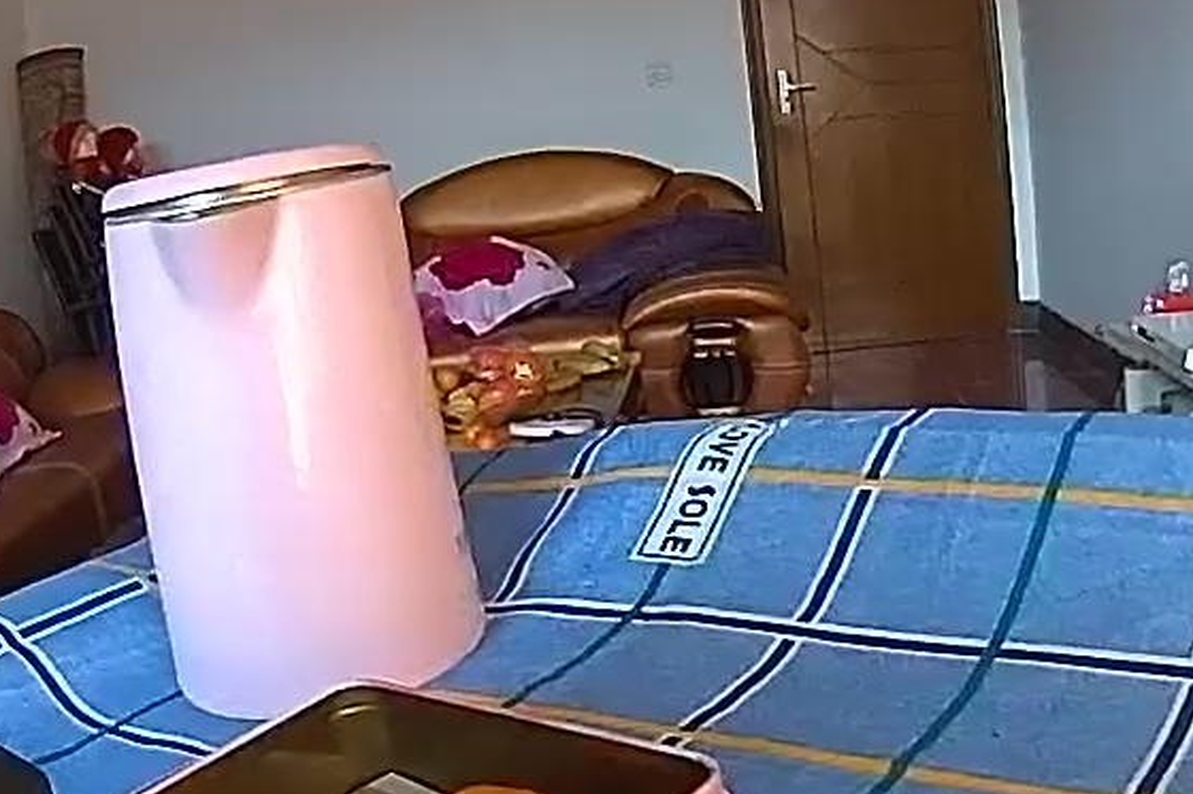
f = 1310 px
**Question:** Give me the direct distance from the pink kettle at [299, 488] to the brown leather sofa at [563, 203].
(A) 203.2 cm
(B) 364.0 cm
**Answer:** (B) 364.0 cm

